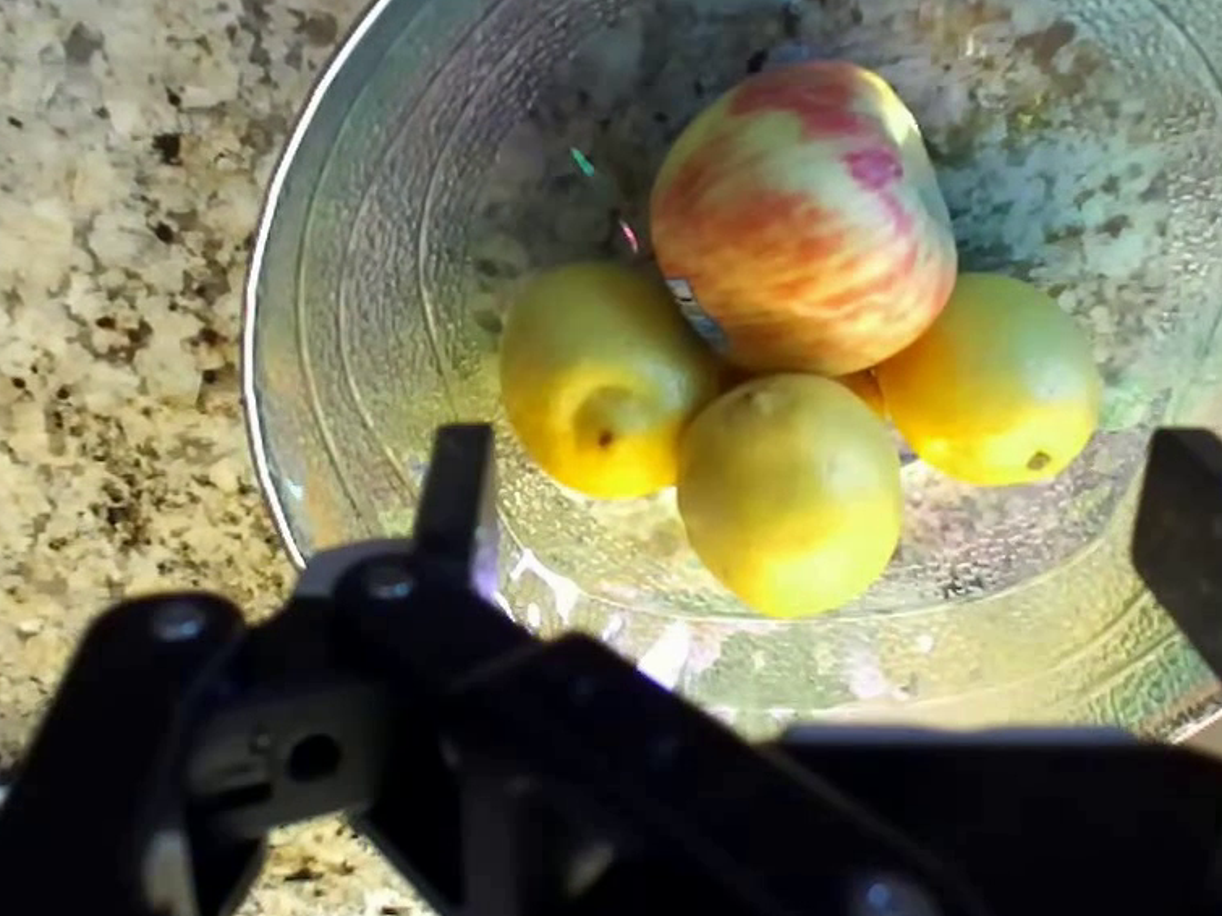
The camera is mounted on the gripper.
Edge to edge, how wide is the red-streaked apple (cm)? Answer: Roughly 7.0 centimeters
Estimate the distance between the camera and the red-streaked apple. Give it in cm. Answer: Roughly 27.8 centimeters
